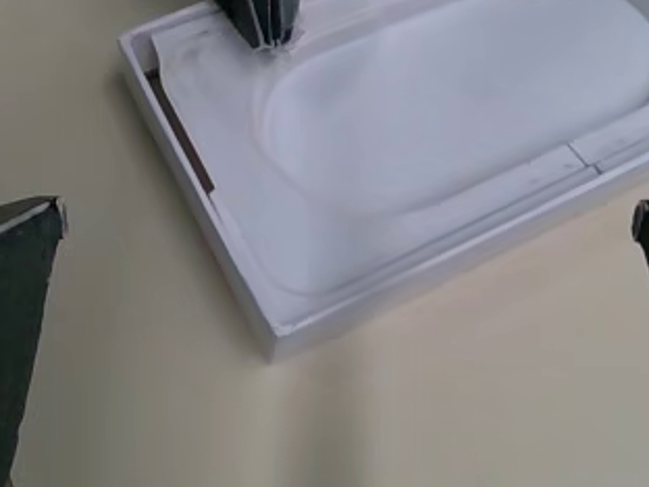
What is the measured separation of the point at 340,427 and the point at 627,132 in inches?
4.57

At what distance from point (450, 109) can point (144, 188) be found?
0.295 ft

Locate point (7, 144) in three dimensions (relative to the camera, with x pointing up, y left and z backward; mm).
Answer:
(28, 90, -224)

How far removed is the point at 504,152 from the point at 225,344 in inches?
3.67

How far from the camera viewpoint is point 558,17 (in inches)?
9.79

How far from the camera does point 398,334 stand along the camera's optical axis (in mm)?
205

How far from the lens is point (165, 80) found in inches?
8.86

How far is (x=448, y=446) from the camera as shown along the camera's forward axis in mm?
195

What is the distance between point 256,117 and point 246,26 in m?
0.032

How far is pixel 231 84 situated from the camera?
230 millimetres

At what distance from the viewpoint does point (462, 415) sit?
19.8cm

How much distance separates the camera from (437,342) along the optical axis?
205 mm

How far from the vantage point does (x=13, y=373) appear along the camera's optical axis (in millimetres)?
85

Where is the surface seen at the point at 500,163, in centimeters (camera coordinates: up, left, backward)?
(2.3, -4.9, -22.5)

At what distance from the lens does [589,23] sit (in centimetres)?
24.8

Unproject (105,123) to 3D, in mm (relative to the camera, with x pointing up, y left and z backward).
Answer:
(35, 64, -229)

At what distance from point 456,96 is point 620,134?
0.155 feet

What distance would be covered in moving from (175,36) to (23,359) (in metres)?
0.159
